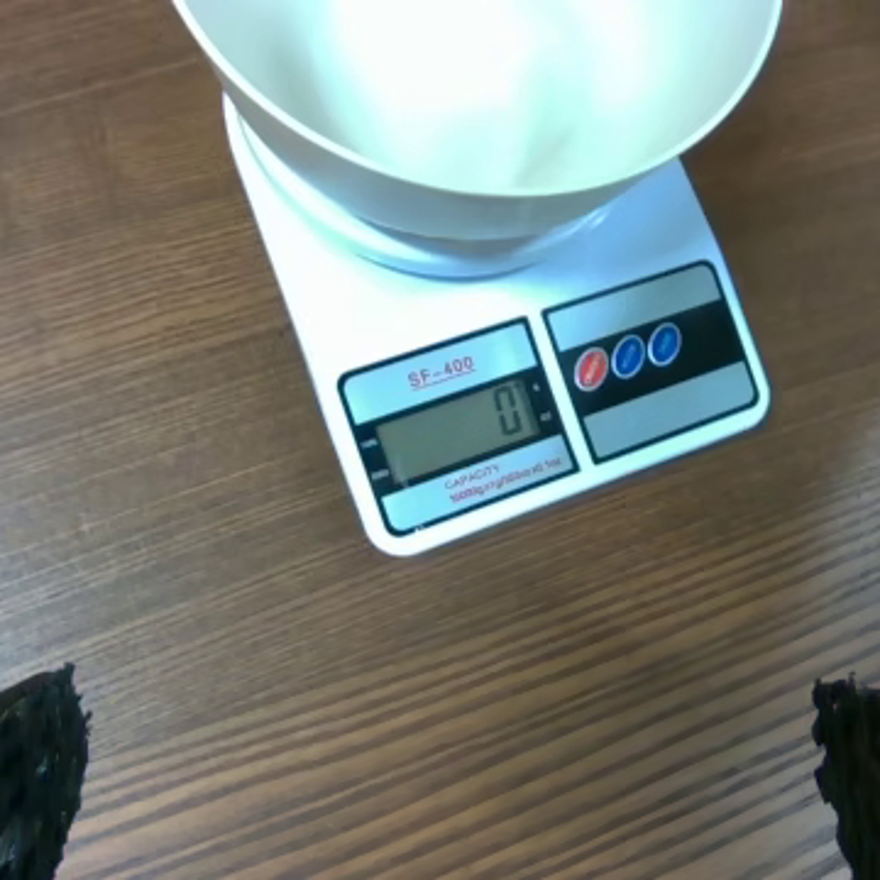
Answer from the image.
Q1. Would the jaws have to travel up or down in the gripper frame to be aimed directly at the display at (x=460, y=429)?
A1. down

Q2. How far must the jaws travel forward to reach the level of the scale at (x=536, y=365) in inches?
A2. 7.1

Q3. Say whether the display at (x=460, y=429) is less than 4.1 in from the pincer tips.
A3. Nope.

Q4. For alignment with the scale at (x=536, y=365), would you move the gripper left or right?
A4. right

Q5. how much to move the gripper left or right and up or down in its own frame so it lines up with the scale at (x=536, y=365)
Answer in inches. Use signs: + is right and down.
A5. [0.9, 0.9]

